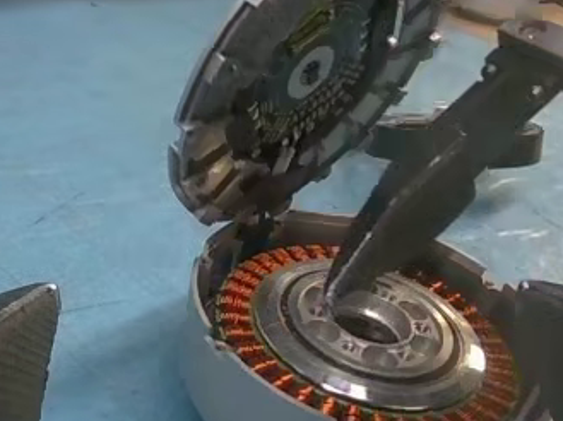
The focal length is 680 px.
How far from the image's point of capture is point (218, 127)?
0.148 m

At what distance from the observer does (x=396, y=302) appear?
0.580ft

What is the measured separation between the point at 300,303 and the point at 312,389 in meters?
0.028

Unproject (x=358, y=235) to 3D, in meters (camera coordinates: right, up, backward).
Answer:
(0.018, -0.006, -0.167)

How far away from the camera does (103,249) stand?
220mm

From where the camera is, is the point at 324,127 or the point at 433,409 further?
the point at 324,127

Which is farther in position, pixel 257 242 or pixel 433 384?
pixel 257 242

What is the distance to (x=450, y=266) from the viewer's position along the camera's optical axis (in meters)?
0.196

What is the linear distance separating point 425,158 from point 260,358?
6.3cm

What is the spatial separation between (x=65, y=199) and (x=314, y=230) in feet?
0.321

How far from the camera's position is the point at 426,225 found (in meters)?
0.174

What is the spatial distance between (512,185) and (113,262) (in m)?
0.213

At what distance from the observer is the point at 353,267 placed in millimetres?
168

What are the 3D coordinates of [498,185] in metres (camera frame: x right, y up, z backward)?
(0.105, 0.012, -0.340)

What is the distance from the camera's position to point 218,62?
5.07 inches

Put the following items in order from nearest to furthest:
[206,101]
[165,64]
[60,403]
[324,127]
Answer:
[206,101]
[60,403]
[324,127]
[165,64]

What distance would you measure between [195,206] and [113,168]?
12.1 centimetres

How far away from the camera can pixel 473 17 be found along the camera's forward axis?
28.01 inches

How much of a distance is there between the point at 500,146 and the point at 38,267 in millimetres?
137

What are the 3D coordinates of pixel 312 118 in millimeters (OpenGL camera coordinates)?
(8, 24, -182)

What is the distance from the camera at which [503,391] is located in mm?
159

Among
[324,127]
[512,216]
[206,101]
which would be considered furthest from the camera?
[512,216]
